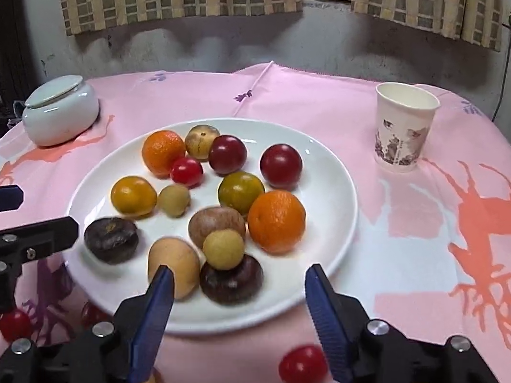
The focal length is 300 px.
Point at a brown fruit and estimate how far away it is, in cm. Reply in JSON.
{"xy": [214, 218], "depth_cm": 20.1}
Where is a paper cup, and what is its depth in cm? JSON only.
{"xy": [405, 108], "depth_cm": 23.8}
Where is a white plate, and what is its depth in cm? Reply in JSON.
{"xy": [326, 190], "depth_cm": 25.8}
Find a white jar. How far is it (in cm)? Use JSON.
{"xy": [62, 108], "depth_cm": 37.1}
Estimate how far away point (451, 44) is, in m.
0.657
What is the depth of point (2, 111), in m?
1.078
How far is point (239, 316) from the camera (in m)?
0.167
